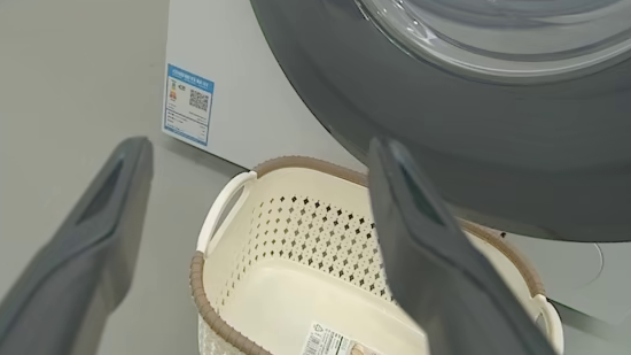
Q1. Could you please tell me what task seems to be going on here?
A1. The gripper seems to be doing a laundry task with a basket by a front-loading washing machine.

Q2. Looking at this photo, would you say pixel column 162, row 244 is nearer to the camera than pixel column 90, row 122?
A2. yep

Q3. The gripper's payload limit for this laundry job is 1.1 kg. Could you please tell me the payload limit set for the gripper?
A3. The gripper's payload limit is 1.1 kg.

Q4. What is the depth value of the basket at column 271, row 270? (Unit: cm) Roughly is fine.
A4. approx. 67 centimetres

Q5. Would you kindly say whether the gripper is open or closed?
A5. Open

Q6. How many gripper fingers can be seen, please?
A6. Two gripper fingers

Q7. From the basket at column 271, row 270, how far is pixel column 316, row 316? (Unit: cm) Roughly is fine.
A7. approx. 7 centimetres

